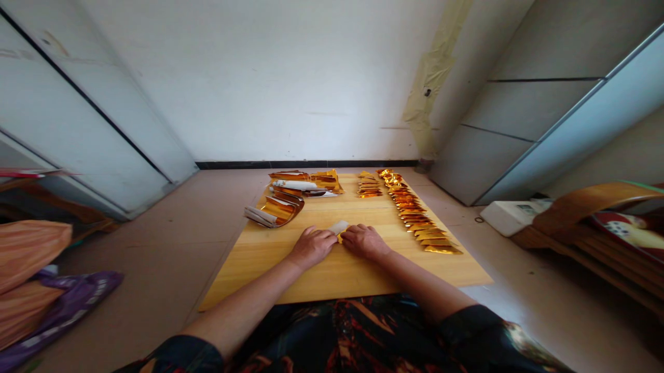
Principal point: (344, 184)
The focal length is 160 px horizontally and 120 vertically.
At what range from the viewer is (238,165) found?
5.922ft

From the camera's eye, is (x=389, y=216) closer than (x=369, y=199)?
Yes

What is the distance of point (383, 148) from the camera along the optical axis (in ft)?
5.76

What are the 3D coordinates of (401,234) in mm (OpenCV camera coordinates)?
(163, 189, 466)

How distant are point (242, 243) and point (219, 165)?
1803 mm

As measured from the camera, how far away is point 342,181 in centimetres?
70.9

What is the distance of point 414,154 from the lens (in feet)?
6.12

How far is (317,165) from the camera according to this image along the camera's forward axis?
1838 mm

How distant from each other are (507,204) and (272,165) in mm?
2097

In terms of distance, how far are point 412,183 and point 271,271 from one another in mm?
1582

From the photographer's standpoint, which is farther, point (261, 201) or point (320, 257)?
point (261, 201)

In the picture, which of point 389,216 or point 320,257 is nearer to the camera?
point 320,257

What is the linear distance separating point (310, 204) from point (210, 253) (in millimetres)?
855

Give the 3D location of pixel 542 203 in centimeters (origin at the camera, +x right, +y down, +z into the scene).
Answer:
(144.4, 18.5, 119.2)

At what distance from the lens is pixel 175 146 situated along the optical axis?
1447 mm

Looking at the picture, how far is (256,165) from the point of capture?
1.81 meters

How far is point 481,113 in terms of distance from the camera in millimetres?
1175

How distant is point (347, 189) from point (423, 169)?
164.2 centimetres

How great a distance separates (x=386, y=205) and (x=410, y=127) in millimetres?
1457

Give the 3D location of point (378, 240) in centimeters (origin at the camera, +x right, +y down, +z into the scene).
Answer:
(7.8, 17.6, 38.4)

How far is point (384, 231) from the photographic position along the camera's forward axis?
473 mm

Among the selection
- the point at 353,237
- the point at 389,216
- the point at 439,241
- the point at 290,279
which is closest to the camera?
the point at 290,279

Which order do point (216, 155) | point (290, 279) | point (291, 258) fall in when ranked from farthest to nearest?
point (216, 155)
point (291, 258)
point (290, 279)
